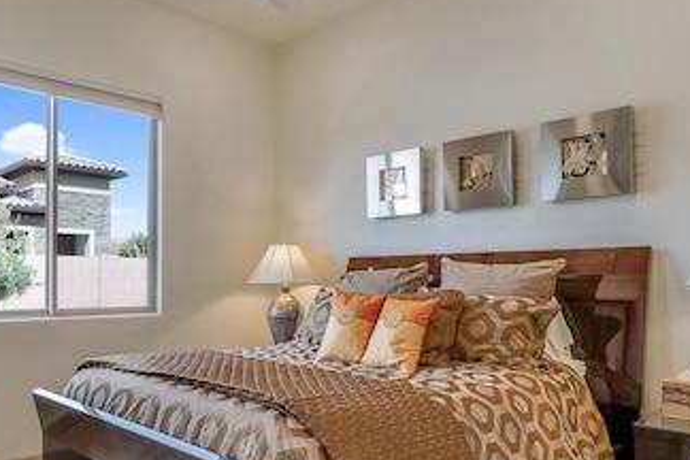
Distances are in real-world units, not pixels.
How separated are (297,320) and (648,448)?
2.22m

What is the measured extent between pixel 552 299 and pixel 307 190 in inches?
81.3

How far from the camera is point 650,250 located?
3.05m

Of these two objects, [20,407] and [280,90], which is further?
[280,90]

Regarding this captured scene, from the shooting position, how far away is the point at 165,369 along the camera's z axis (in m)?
2.17

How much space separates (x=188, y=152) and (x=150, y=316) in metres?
1.18

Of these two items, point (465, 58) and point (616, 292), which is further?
point (465, 58)

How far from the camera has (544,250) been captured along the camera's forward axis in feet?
11.0

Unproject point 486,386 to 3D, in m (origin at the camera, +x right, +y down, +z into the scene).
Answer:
(0.48, 0.57, 2.20)

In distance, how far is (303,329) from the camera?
3.27m

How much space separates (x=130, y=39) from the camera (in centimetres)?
382

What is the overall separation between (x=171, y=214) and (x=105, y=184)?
1.57 ft

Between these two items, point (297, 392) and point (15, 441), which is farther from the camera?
point (15, 441)

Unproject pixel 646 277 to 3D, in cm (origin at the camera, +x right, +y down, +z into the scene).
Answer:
(134, 24, 302)

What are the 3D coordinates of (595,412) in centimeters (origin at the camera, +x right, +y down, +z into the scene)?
(104, 79, 271)

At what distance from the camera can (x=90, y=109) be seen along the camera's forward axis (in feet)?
12.0

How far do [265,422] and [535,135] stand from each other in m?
2.45

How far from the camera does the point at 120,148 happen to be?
3843 millimetres

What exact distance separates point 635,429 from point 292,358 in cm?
140

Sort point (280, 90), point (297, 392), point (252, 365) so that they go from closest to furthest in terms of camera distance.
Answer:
point (297, 392) < point (252, 365) < point (280, 90)

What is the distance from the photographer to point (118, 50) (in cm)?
374

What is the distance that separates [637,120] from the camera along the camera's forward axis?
3.16 meters

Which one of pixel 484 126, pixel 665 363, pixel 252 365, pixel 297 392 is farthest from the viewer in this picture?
pixel 484 126
